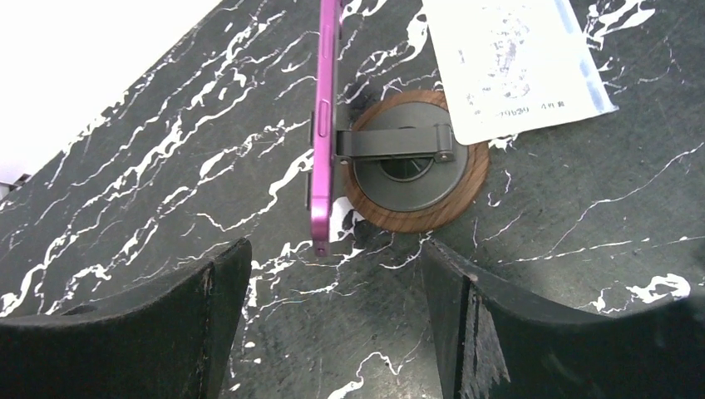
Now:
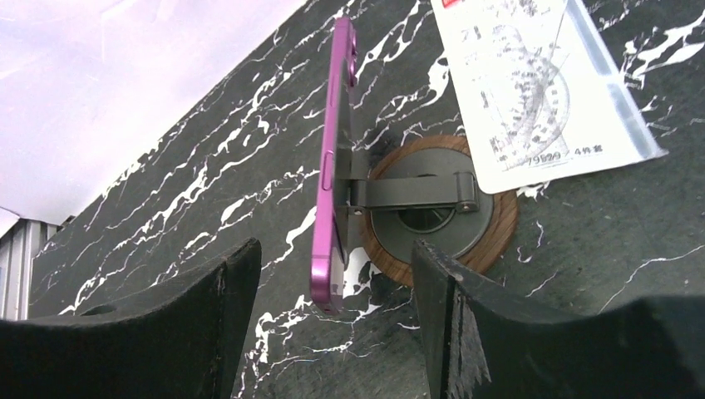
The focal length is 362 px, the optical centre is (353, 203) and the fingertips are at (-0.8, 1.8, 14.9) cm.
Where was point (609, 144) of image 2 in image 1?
[570, 100]
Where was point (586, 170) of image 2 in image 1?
[550, 124]
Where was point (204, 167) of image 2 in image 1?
[178, 121]
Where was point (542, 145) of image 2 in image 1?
[513, 100]
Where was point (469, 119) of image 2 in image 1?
[446, 75]
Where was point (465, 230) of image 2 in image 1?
[442, 178]
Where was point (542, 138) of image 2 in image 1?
[513, 94]
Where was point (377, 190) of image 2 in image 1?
[361, 141]
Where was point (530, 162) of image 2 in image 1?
[502, 116]
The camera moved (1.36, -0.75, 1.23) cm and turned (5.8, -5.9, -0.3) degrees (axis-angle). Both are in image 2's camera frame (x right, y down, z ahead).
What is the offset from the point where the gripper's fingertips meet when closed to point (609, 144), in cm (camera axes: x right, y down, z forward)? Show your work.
In image 1: (570, 100)
Lens distortion: small, but the parallax is too slight for a reliable depth
Estimated depth ≈ 17.6 cm
Right of the camera ≈ 12.7 cm
Down from the camera ≈ -2.9 cm
Offset = (right, down, depth) - fingertips = (12.7, -2.9, 17.6) - (-0.8, 1.8, 14.9) = (13.5, -4.7, 2.7) cm
Between the fingers? no
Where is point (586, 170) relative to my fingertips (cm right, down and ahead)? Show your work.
In image 1: (550, 124)
Lens distortion: small, but the parallax is too slight for a reliable depth
Estimated depth ≈ 17.6 cm
Right of the camera ≈ 11.5 cm
Down from the camera ≈ -1.6 cm
Offset = (right, down, depth) - fingertips = (11.5, -1.6, 17.6) - (-0.8, 1.8, 14.9) = (12.3, -3.4, 2.7) cm
Between the fingers? no
